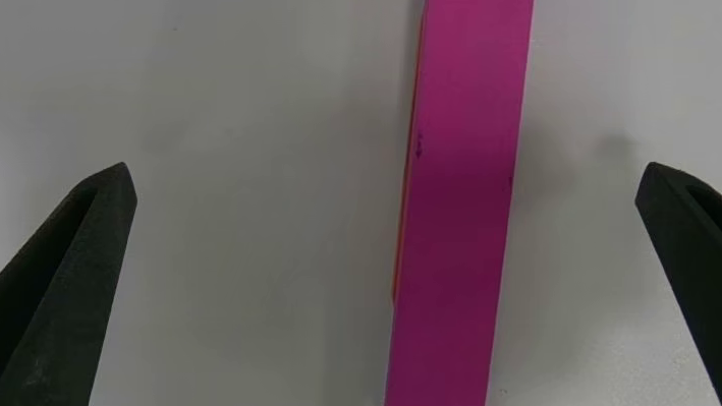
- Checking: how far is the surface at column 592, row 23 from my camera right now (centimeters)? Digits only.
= 13.7
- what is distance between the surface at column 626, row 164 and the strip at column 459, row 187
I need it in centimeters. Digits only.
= 4.3
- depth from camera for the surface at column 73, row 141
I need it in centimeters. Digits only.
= 13.8
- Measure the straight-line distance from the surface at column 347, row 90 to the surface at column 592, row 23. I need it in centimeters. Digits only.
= 5.2
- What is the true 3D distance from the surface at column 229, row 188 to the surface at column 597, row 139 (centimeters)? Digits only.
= 7.8
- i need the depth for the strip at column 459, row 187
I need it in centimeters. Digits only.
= 12.1
